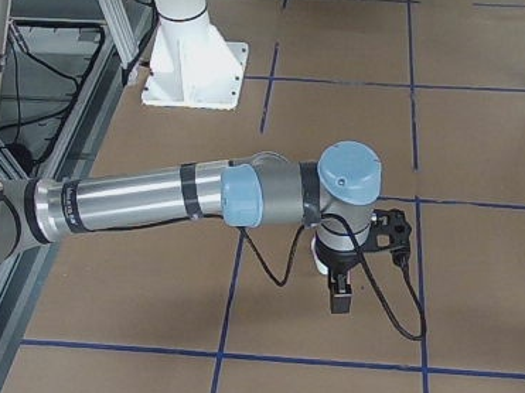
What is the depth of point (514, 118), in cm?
140.3
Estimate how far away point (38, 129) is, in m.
2.354
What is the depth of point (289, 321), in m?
1.065
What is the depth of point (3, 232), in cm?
65.0
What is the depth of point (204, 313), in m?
1.077
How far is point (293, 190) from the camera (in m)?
0.617
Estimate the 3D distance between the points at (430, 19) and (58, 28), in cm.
215.4
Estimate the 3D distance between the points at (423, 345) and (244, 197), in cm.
58.9
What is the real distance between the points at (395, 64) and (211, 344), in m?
0.955
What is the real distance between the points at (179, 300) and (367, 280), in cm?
39.9
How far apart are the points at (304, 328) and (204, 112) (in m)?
0.672
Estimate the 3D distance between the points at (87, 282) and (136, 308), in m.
0.132
